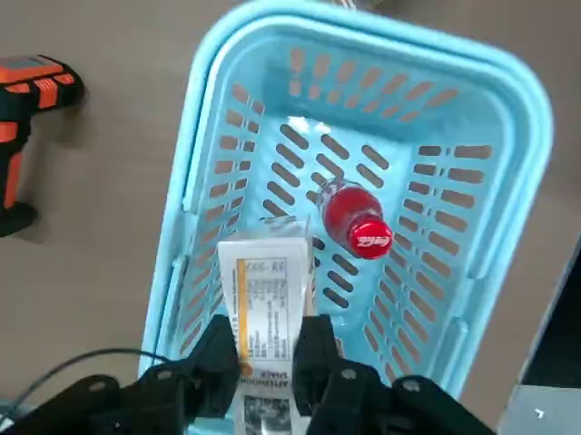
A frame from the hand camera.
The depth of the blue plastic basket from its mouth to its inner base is 18 cm.
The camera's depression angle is 79°.
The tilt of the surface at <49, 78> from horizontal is 70°.
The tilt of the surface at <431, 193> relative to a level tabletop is 86°.
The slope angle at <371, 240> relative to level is 2°.
